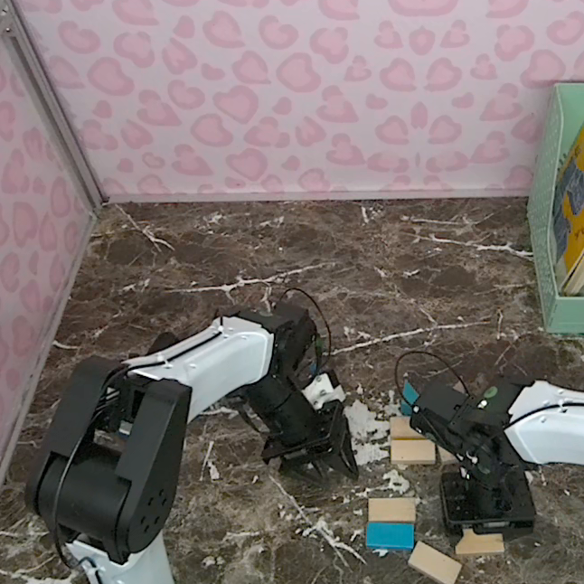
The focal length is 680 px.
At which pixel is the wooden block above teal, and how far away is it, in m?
(381, 510), 0.868 m
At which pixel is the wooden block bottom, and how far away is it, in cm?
(441, 566), 82.3 cm
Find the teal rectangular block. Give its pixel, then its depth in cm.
(379, 534), 85.5 cm
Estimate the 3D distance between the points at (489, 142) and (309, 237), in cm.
35.7
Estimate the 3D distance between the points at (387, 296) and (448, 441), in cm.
40.1
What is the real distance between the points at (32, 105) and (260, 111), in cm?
35.6
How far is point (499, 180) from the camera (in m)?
1.257
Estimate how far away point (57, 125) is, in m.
1.112
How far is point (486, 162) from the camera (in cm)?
121.5
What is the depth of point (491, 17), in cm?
101.4
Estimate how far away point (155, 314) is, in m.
1.083
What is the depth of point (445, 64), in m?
1.073
